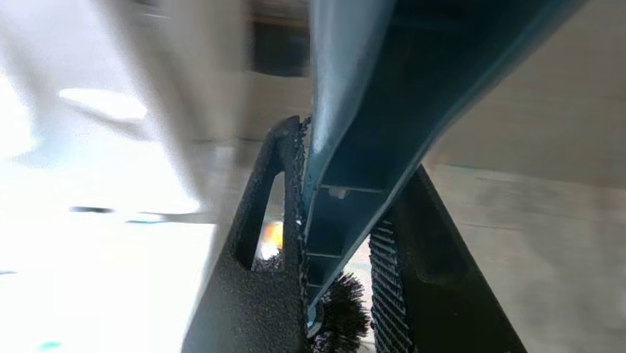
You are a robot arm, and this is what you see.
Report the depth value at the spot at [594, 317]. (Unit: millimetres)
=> around 834 mm
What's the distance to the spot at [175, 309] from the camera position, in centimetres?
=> around 43.9 cm
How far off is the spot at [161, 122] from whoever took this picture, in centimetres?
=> around 32.0 cm
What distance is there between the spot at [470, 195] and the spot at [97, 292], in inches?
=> around 27.9 in
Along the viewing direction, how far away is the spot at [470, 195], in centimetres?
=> around 92.2 cm
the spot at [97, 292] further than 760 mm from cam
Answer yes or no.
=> no
